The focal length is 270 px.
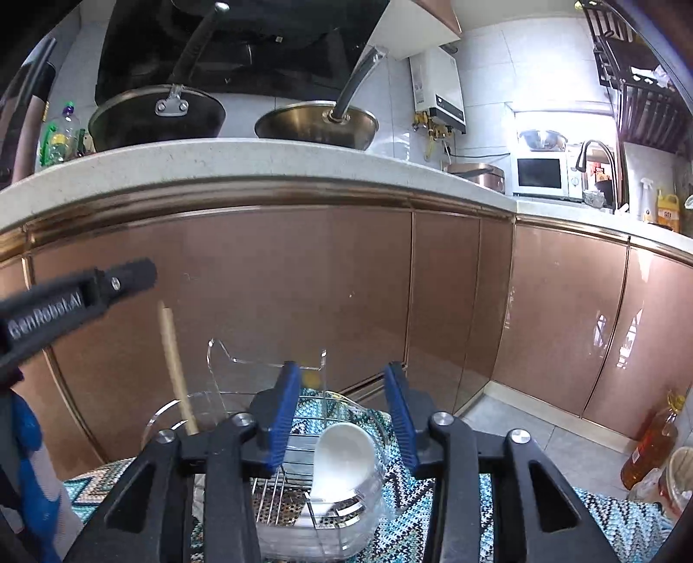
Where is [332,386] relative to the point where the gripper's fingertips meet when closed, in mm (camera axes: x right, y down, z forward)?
(-17, 103, 292)

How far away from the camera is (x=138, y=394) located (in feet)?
0.774

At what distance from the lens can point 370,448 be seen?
0.143m

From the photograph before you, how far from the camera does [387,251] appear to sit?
1.388ft

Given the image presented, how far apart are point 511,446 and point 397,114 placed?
55.76 inches

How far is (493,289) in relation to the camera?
0.745 m

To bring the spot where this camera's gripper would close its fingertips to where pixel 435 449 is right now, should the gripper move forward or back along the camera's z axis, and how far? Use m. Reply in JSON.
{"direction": "back", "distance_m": 0.062}

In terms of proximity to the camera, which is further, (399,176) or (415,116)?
(415,116)

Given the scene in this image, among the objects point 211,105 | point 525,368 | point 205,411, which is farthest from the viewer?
point 525,368

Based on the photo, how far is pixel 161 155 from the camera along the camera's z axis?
0.195 metres

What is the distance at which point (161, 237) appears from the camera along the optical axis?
0.225 meters

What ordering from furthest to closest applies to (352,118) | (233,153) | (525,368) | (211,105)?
(525,368) → (352,118) → (211,105) → (233,153)

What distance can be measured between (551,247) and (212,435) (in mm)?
982

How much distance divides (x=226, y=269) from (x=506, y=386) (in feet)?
3.542

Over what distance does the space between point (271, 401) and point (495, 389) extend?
1.131 m

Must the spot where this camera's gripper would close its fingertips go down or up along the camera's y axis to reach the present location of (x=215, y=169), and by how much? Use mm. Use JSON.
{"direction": "up", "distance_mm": 178}

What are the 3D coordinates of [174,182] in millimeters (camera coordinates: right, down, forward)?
(-173, -123, 216)

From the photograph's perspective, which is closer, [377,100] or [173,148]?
[173,148]

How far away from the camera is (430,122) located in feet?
3.675

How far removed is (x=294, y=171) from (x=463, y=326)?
57.3 cm

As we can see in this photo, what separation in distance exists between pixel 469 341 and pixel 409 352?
0.296m

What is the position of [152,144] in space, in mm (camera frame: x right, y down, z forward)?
(-195, -162, 185)

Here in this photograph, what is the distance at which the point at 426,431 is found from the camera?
73mm

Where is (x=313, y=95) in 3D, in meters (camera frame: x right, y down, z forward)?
(-0.106, -0.764, 0.766)

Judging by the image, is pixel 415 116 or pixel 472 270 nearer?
pixel 472 270

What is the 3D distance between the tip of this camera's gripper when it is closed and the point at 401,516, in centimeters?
17.6

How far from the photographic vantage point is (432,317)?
550 mm
